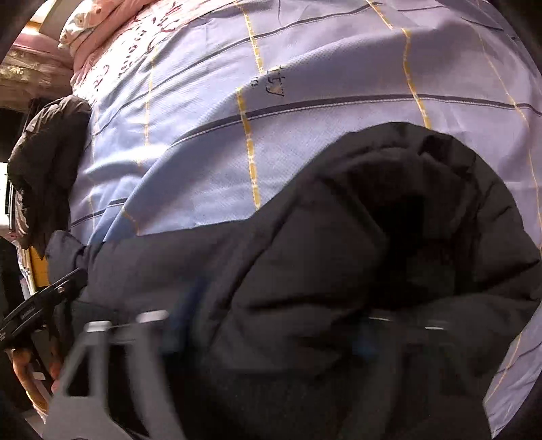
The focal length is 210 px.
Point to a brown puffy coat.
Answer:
[44, 162]

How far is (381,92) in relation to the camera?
0.347 ft

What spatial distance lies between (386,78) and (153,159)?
19.9 cm

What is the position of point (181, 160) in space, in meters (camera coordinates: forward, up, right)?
(0.147, 0.047, -0.067)

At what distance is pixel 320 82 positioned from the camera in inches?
4.58

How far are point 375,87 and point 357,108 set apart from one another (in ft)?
0.076

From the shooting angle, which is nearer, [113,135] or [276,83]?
[276,83]

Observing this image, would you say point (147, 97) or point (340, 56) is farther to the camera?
point (147, 97)

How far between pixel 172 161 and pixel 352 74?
148 millimetres

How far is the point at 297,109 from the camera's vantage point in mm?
124

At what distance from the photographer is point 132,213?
0.169 m

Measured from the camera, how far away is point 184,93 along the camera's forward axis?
15.3 cm

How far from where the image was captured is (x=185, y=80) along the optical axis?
15.2 cm

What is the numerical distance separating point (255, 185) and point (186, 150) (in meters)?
0.062

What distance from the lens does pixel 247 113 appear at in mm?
133

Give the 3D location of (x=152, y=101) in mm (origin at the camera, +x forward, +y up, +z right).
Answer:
(163, 123, -118)

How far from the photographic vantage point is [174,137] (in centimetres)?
15.8
